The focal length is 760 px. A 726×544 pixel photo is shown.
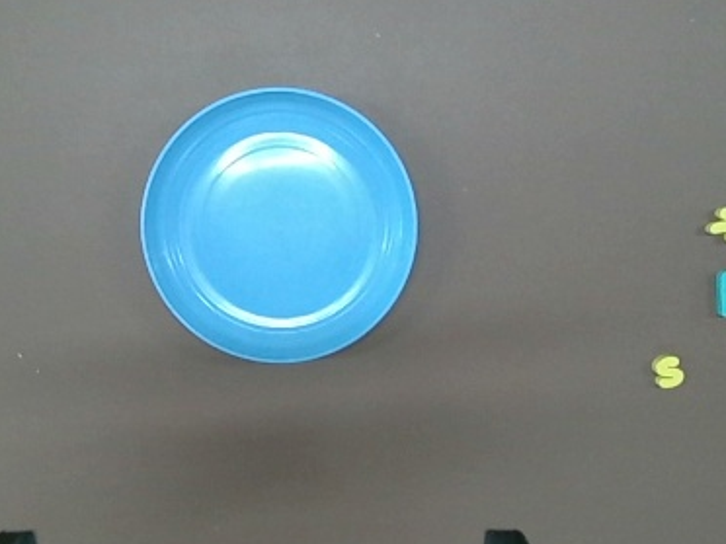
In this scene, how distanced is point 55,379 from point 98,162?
0.168 m

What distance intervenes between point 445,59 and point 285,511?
363 millimetres

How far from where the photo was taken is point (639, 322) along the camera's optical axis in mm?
589

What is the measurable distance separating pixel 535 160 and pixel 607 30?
108 millimetres

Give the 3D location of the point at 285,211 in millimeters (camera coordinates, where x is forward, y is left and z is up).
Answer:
(552, 57, 44)

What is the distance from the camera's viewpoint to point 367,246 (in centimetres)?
55.8

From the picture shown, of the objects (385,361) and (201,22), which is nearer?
(201,22)

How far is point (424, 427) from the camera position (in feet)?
1.922

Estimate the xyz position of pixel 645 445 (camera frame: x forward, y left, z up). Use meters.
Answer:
(0.600, -0.217, -0.134)

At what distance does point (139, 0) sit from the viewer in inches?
21.06

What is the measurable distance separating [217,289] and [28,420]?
18.0 cm

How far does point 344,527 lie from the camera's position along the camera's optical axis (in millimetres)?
590

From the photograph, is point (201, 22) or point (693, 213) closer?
point (201, 22)

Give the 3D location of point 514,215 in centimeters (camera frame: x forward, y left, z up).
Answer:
(57.2, -11.2, 4.2)

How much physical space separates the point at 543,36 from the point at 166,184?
0.295 metres

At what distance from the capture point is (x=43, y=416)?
564mm

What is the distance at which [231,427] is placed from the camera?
0.575 m

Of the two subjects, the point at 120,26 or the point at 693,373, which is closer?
the point at 120,26

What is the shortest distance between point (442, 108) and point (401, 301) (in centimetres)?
14.6

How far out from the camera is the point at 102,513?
576mm

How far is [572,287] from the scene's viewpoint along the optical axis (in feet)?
1.909
